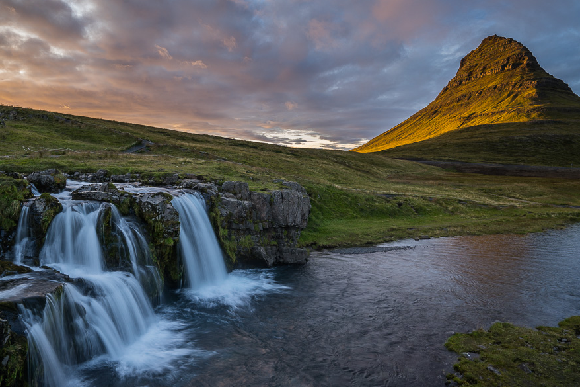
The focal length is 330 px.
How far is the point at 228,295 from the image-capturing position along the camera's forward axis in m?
20.1

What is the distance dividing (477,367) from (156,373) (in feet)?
38.6

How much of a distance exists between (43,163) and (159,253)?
18852mm

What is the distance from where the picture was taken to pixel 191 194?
2341 centimetres

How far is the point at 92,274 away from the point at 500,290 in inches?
898

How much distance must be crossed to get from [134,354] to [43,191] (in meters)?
13.1

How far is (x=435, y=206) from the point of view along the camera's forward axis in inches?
1915

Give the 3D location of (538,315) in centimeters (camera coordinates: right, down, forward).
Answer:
(1233, 601, 1721)

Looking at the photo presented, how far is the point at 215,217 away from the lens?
2354 centimetres

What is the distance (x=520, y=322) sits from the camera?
16343 millimetres

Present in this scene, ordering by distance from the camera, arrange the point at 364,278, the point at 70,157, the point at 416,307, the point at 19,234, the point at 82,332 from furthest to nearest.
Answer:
1. the point at 70,157
2. the point at 364,278
3. the point at 416,307
4. the point at 19,234
5. the point at 82,332

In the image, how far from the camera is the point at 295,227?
2806 centimetres

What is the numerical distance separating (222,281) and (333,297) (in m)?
7.68

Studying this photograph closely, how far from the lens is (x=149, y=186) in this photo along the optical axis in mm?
25894

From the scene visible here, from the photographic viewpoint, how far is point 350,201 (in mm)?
44338

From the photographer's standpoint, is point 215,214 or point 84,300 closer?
point 84,300

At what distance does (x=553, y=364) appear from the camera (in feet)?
41.3

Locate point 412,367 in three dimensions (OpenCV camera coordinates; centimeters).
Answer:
(455, 645, 1283)

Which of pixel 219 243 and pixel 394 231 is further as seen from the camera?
pixel 394 231

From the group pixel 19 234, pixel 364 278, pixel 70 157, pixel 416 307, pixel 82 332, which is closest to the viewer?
pixel 82 332

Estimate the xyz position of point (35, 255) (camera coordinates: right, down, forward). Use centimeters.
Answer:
(-1185, 288, 1498)

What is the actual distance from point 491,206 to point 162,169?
157 feet

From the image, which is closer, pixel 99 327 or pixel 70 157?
pixel 99 327
